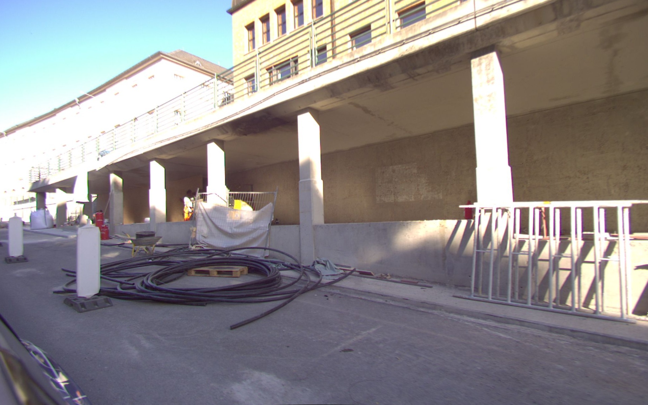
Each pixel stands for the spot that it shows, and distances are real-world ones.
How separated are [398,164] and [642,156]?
6.20 meters

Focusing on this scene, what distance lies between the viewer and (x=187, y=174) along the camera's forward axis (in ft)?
59.5

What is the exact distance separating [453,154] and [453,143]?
304 mm

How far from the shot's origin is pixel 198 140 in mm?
11092

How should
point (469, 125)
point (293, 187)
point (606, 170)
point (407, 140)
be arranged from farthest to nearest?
1. point (293, 187)
2. point (407, 140)
3. point (469, 125)
4. point (606, 170)

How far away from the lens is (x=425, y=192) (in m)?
11.2

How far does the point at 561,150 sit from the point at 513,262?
211 inches

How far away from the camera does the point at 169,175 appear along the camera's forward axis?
18246 millimetres

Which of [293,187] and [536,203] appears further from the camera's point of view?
[293,187]

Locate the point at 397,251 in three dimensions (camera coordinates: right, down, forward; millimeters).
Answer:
(1532, 946, 6576)

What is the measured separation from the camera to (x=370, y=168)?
1256cm

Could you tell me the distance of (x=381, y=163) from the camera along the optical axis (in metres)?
12.3

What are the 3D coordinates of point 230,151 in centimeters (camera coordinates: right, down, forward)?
(-345, -191, 1311)

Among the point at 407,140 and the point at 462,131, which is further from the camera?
the point at 407,140

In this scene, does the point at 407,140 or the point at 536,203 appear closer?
the point at 536,203

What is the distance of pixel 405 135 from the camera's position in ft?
37.9

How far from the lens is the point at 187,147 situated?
1169 centimetres

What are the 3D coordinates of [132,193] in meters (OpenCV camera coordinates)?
(-13.14, -0.52, 23.73)

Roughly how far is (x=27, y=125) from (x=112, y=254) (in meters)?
57.3

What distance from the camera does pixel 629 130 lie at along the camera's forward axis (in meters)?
7.92

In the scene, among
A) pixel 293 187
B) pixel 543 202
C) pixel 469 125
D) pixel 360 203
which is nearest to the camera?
pixel 543 202

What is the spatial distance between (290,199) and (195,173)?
6.14 meters

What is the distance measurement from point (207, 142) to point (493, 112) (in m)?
8.71
